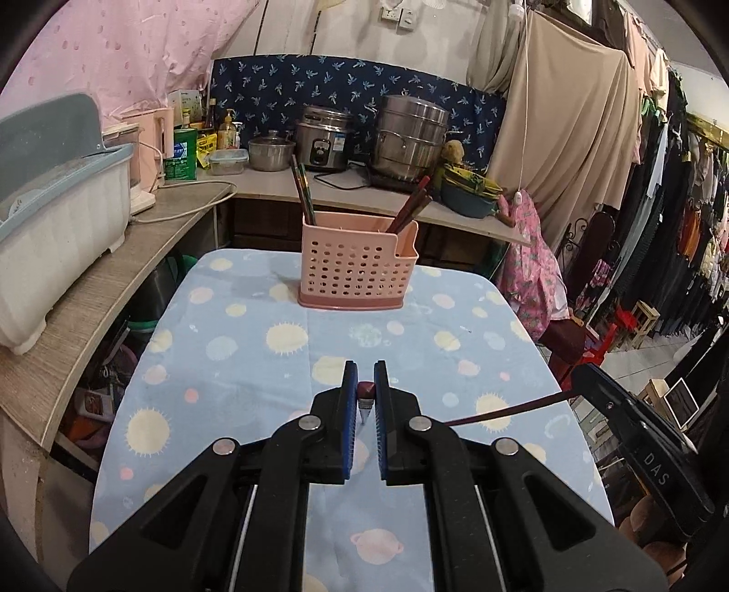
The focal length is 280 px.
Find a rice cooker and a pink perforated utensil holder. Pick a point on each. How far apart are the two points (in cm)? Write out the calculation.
Rice cooker: at (324, 144), depth ≈ 94.0 cm
Pink perforated utensil holder: at (358, 267), depth ≈ 42.6 cm
Difference across the image ≈ 54.6 cm
Depth difference = 94.0 - 42.6 = 51.4 cm
Total distance = √(difference across the image² + depth difference²) = √(54.6² + 51.4²) = 75.0 cm
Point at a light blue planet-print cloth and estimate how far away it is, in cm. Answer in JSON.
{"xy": [255, 378], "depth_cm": 32.7}
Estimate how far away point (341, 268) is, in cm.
42.3
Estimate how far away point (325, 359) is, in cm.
37.6
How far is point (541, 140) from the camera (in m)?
1.02
